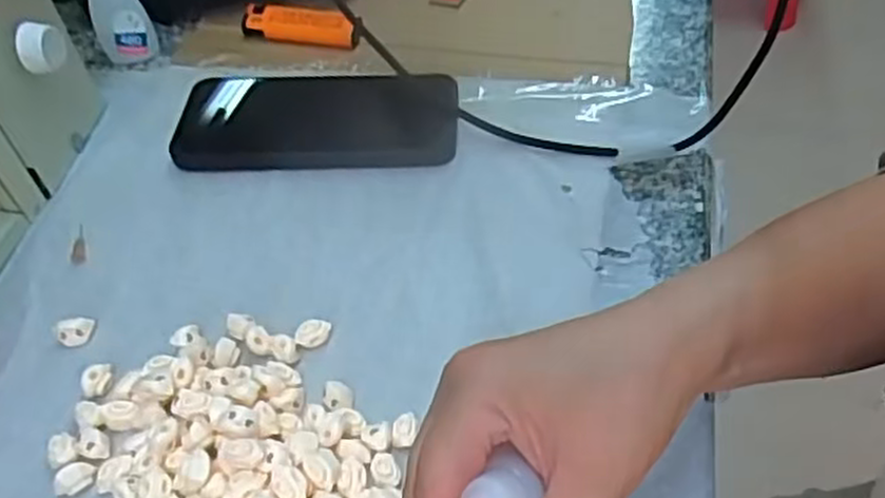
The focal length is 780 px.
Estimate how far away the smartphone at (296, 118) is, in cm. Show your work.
Edge pixels: (175, 125), (459, 119)
True size across the line of sight ≈ 17.1 cm
Size in pixels = √((459 − 175)² + (125 − 119)²) = 284 px
Distance = focal length × true size ÷ size in pixels = 780 × 17.1 ÷ 284 = 47.0 cm
